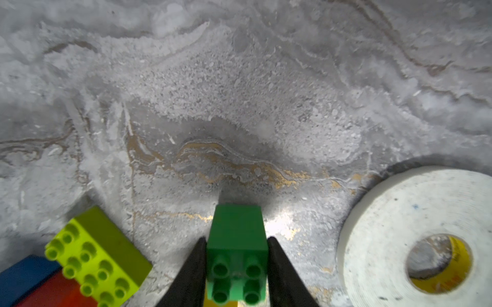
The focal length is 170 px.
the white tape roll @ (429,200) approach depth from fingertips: 2.4 cm.
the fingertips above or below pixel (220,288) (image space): Above.
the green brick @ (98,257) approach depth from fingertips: 1.2 cm.
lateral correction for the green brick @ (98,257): Left.
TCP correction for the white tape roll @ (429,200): Right by 12.2 cm and up by 1.1 cm.
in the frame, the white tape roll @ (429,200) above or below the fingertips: Above.
